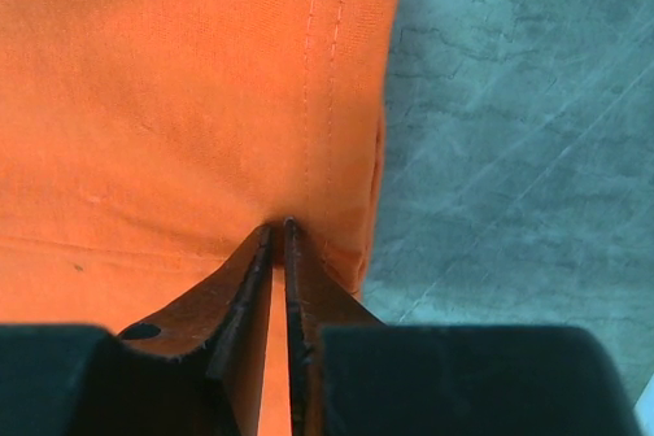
Q1. Say whether the cloth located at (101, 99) is less than 80 mm from the pincer tips. Write 1 for yes and 0 for no.
A1. 1

